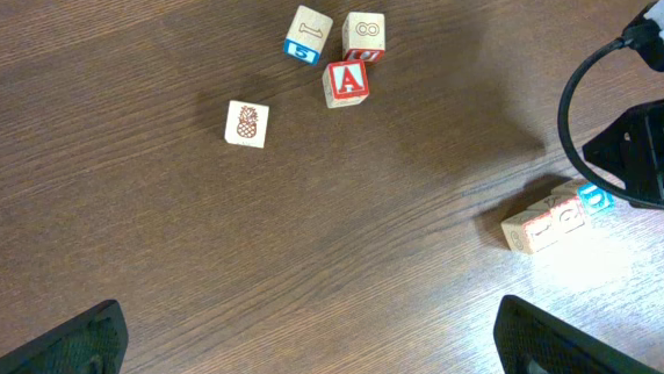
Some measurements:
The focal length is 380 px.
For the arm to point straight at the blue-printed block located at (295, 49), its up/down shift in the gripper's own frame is 36 millimeters up.
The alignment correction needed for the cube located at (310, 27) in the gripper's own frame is 3 millimeters left and 53 millimeters up.
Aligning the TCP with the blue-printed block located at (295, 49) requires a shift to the left.
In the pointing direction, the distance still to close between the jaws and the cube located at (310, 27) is 254 millimeters.
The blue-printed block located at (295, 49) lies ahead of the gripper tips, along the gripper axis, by 258 millimeters.
